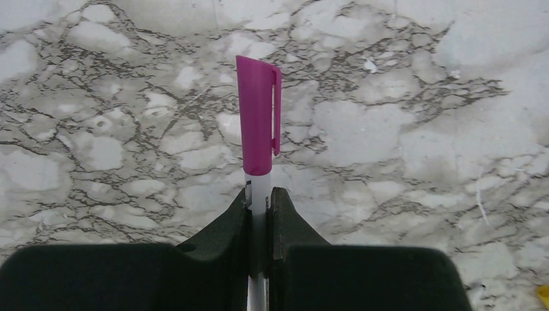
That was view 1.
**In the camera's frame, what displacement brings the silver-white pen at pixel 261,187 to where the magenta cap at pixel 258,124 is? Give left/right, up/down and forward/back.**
left: 0.001 metres; up: 0.023 metres; back: 0.011 metres

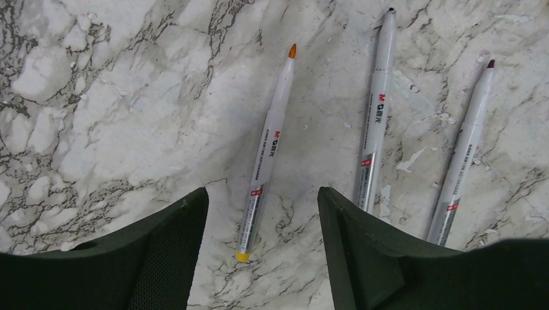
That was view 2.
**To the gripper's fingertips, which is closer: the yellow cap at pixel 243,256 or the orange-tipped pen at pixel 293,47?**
the yellow cap

